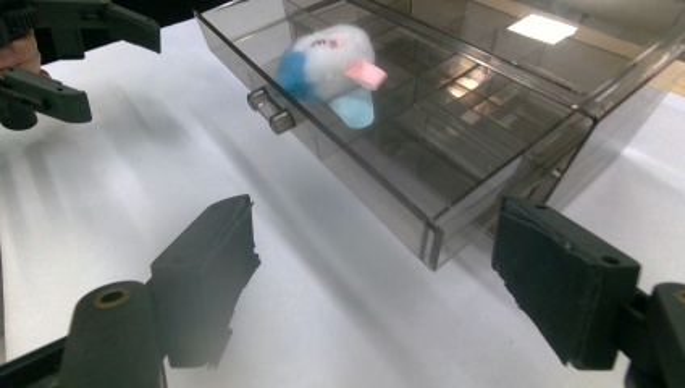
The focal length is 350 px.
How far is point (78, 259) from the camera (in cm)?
23.1
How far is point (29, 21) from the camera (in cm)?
24.0
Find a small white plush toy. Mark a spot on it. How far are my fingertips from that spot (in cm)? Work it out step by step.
Where the fingertips would meet: at (369, 214), depth ≈ 11.2 cm
Small white plush toy: at (328, 73), depth ≈ 17.5 cm
Ahead = object depth − fingertip depth = 17.5 − 11.2 = 6.3 cm
Right of the fingertips ≈ -1.5 cm
Down from the fingertips ≈ -6.6 cm
Total distance = √(ahead² + right² + down²) = √(6.3² + (-1.5)² + (-6.6)²) = 9.2 cm
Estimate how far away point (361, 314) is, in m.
0.20
